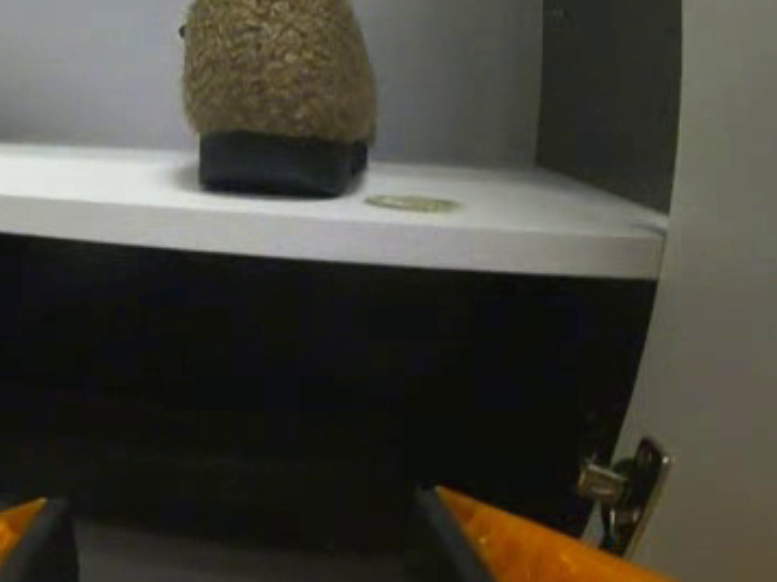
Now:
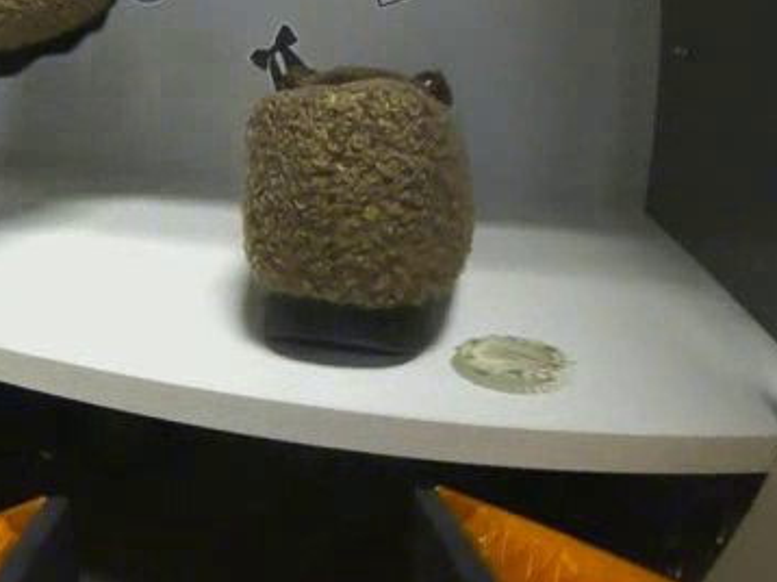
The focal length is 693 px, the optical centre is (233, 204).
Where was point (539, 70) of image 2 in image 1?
[435, 39]
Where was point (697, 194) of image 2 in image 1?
[579, 126]
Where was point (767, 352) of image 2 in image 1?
[637, 210]
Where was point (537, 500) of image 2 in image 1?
[456, 436]
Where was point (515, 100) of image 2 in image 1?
[414, 66]
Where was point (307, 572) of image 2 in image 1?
[236, 496]
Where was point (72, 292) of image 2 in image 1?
[24, 175]
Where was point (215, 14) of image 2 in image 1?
out of view
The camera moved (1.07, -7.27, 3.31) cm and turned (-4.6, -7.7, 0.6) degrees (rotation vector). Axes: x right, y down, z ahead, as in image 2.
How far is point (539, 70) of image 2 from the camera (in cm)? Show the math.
Same point in image 1: (435, 39)
Lens distortion: too large to triangulate
Depth by eye ≈ 37.7 cm
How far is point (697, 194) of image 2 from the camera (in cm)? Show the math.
Same point in image 1: (579, 126)
Lens distortion: too large to triangulate
Depth by eye ≈ 28.2 cm
